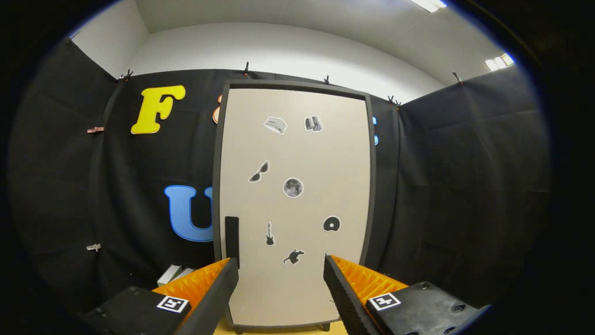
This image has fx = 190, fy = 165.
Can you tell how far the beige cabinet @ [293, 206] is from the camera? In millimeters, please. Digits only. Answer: 381
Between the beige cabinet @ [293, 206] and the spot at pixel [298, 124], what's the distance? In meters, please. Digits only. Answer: 0.200
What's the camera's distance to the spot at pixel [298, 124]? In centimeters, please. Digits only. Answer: 39.7
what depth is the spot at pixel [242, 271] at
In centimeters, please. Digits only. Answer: 35.1
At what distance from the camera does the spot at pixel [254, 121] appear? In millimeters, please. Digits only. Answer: 378
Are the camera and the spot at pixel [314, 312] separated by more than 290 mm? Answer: Yep
